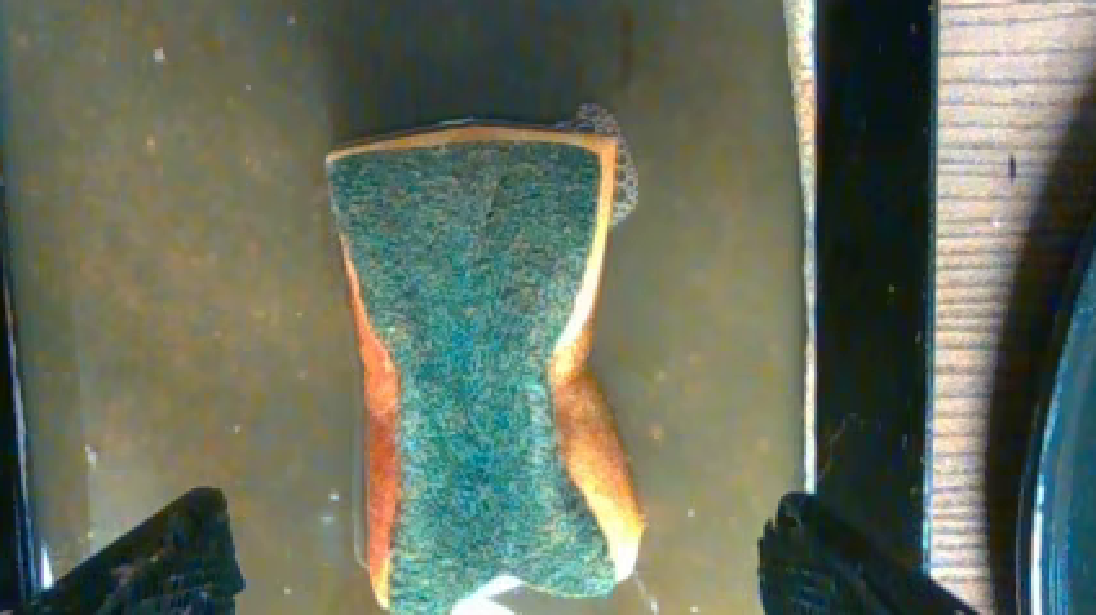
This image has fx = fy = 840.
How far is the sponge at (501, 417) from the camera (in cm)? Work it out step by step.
Real size ≈ 8.4 cm
Opposite edges: (471, 125), (518, 582)
Size in the image = √((518 - 471)² + (582 - 125)²) = 459 px
Depth = focal length × real size / size in the image = 840 × 8.4 / 459 = 15.4 cm
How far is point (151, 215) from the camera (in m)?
0.176
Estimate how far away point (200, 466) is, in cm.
18.2
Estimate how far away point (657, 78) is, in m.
0.175
